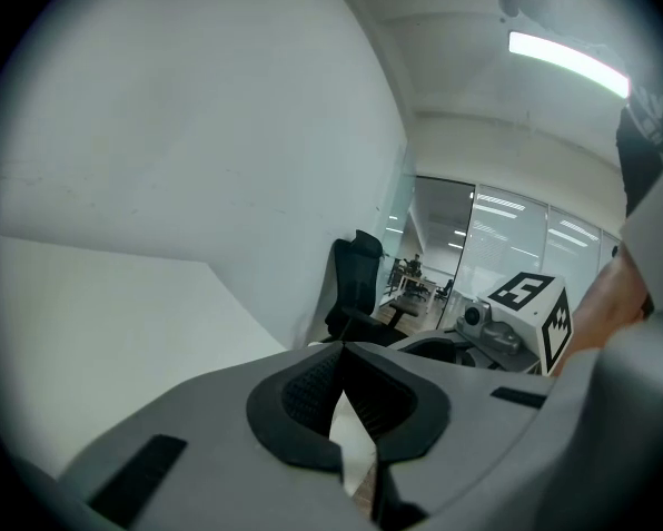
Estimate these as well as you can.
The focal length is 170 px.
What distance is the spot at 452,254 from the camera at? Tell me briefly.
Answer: The camera is separated from the spot at 452,254 by 214.7 cm.
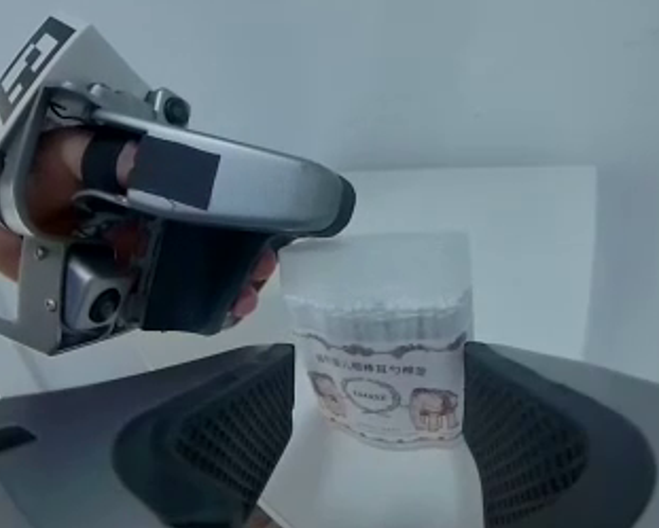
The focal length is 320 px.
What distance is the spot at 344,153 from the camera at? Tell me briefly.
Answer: The camera is separated from the spot at 344,153 by 84.8 cm.
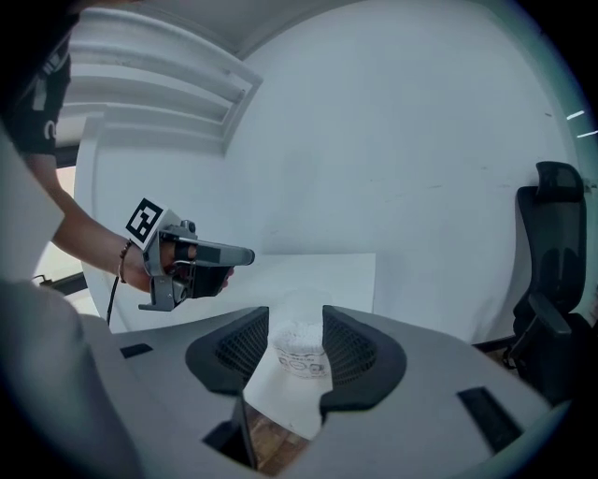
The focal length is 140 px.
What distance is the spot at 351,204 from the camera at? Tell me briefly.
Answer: The camera is separated from the spot at 351,204 by 61.6 cm.
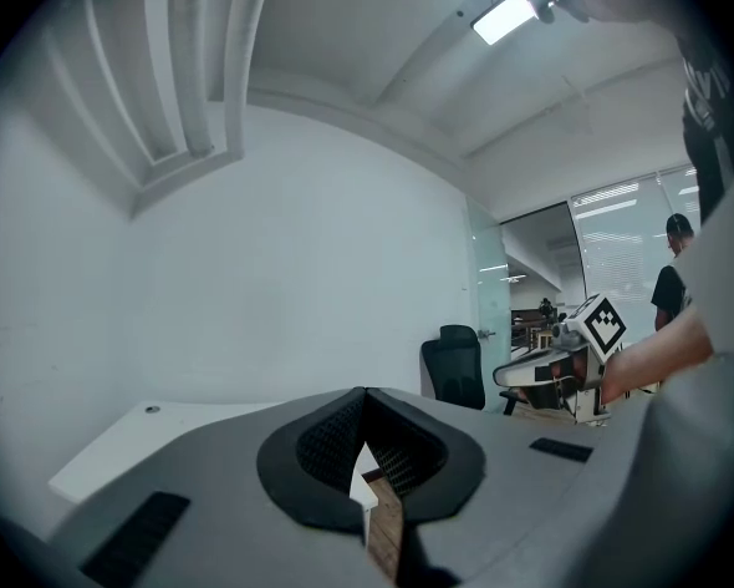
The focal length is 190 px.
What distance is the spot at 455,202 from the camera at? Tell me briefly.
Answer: The camera is separated from the spot at 455,202 by 169.4 cm.
